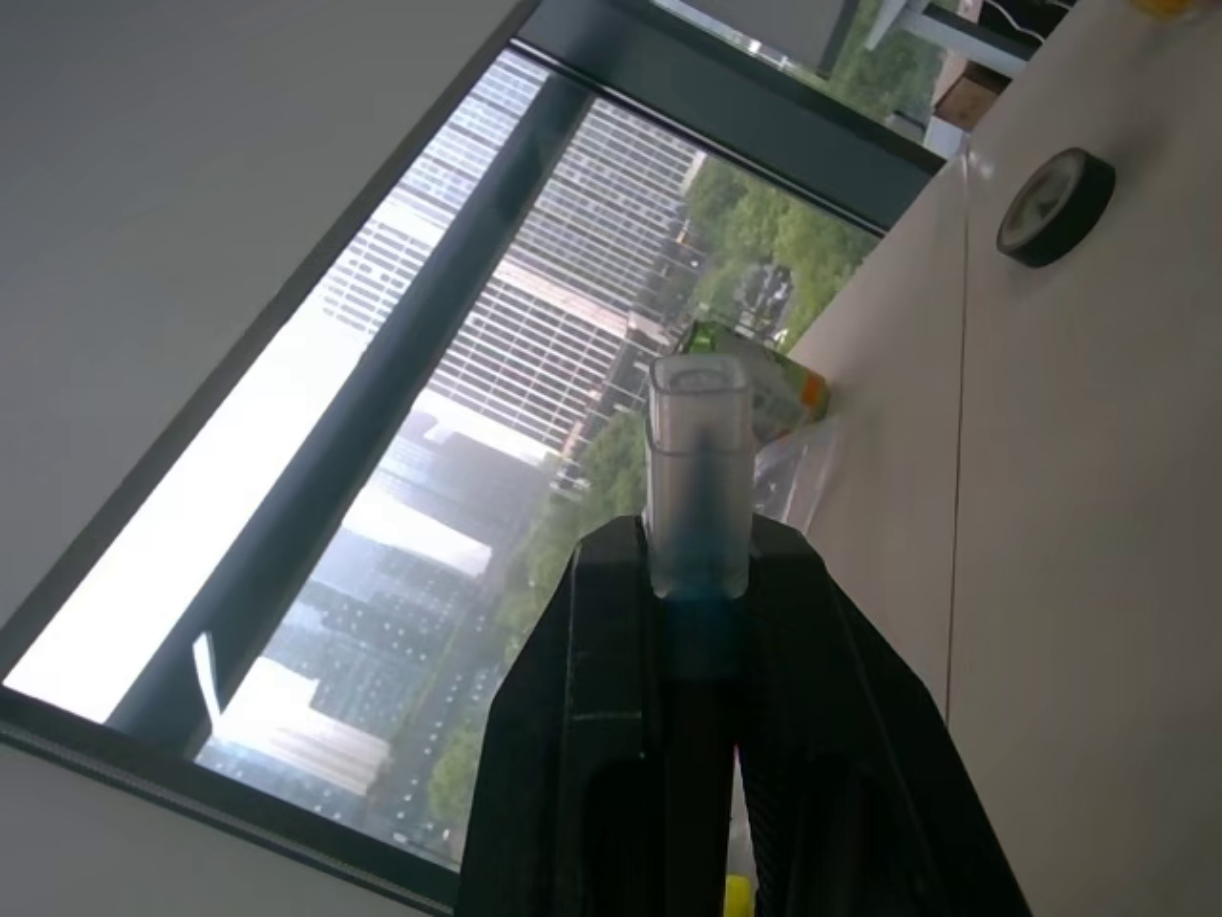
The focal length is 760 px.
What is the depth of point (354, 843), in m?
0.703
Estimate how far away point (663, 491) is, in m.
0.076
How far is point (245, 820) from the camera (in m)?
0.672
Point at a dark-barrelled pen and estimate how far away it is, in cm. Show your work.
Location: (695, 497)
Endpoints: (694, 598), (705, 351)
Size in pixels = √((705 - 694)² + (598 - 351)²) = 247 px
Physical size ≈ 2.5 cm
Distance = focal length × physical size / size in pixels = 760 × 2.5 / 247 = 7.7 cm
